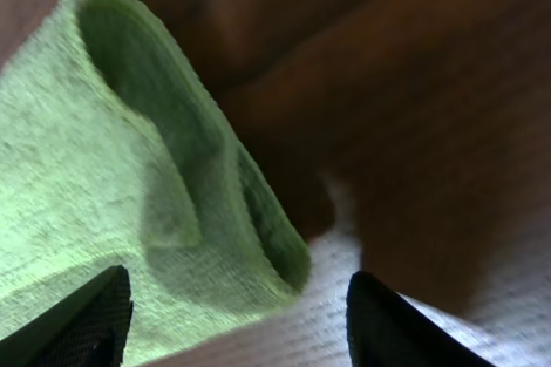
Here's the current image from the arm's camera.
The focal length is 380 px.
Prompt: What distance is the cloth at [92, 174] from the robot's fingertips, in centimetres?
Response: 5.8 centimeters

